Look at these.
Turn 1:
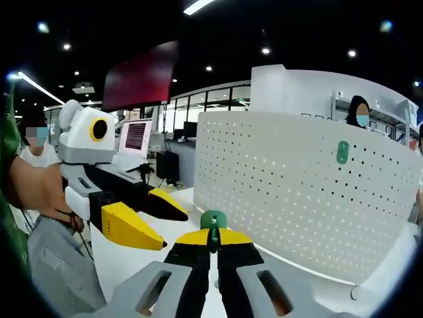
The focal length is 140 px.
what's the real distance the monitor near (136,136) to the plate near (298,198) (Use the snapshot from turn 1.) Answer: 851mm.
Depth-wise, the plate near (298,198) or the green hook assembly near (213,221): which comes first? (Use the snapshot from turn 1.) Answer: The green hook assembly.
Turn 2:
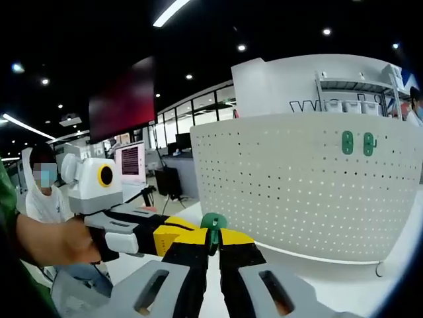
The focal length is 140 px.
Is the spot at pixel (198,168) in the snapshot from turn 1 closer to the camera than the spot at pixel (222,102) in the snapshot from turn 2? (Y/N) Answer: Y.
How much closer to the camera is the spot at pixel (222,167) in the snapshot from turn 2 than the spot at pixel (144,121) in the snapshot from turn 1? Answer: 316mm.
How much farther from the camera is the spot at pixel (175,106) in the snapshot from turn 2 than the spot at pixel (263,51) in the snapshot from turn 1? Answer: 3252mm.
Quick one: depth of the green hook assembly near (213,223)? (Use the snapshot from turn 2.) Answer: 121mm.
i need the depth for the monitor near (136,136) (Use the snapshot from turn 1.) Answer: 742mm.
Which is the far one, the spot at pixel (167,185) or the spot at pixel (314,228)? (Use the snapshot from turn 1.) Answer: The spot at pixel (167,185).
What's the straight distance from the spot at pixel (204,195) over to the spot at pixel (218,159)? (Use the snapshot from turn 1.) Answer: 157mm.
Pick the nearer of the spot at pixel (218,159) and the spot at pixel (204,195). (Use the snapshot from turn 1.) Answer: The spot at pixel (218,159).
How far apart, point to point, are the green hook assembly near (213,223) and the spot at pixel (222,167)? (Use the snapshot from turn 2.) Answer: 287mm.
